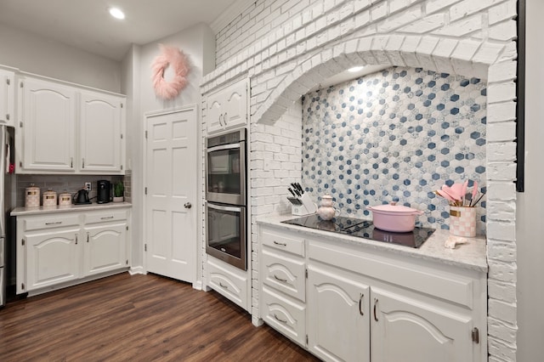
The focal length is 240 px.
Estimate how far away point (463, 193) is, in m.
1.441
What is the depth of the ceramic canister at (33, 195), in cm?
278.1
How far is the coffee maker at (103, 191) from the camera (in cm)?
322.5
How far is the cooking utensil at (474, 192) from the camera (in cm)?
142.6
